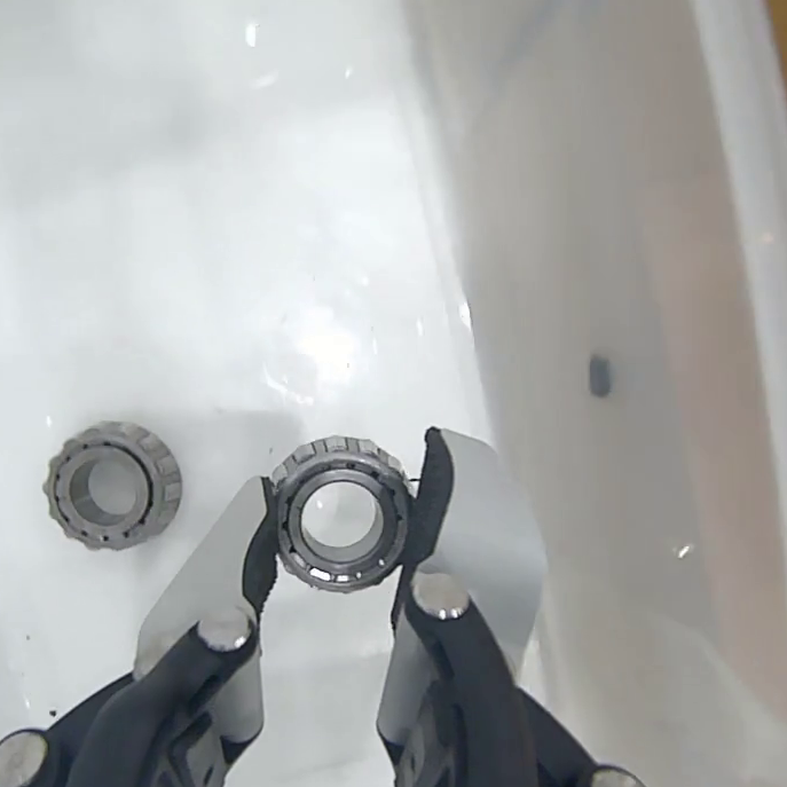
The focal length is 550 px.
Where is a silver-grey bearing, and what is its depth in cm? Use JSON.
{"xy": [117, 524], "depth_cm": 15.9}
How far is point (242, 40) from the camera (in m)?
0.155
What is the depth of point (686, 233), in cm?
8.3
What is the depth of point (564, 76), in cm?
10.0
